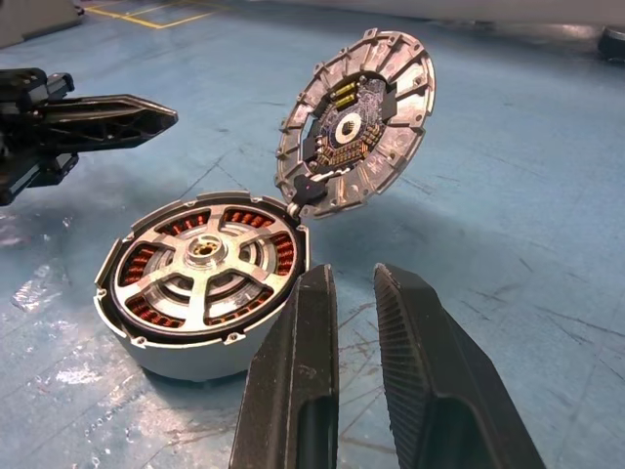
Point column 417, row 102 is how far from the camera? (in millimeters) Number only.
156

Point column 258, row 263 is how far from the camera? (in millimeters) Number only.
173

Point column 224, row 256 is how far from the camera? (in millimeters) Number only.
170

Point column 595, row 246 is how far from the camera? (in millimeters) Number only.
209

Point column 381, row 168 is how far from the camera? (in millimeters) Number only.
161

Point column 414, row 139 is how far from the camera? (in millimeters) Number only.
153

